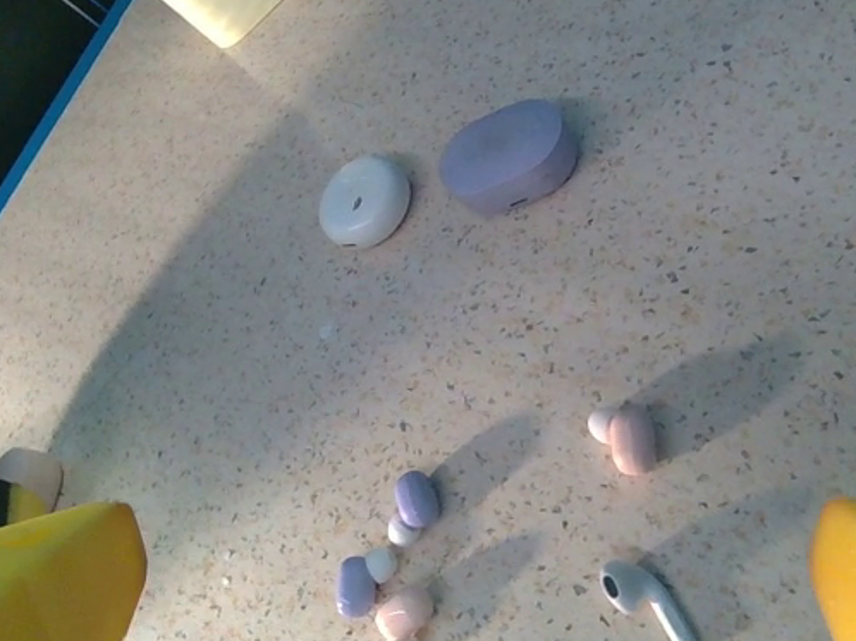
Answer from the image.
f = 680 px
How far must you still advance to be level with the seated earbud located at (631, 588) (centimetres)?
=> Close to 7.2 cm.
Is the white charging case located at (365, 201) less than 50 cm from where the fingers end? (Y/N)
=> Y
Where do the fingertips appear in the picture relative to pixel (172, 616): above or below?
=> The fingertips appear above pixel (172, 616) in the picture.
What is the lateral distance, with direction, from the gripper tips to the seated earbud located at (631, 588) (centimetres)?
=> My estimate is 4.8 cm right.
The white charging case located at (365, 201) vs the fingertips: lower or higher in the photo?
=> In the photo, the white charging case located at (365, 201) appears higher than the fingertips.
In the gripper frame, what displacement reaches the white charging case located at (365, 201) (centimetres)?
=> You'd move 5.0 cm left, 3.4 cm down and 23.9 cm forward.
